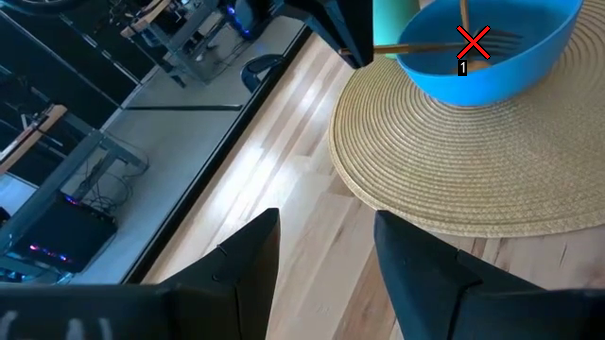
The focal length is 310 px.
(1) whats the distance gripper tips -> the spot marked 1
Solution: 11.9 inches
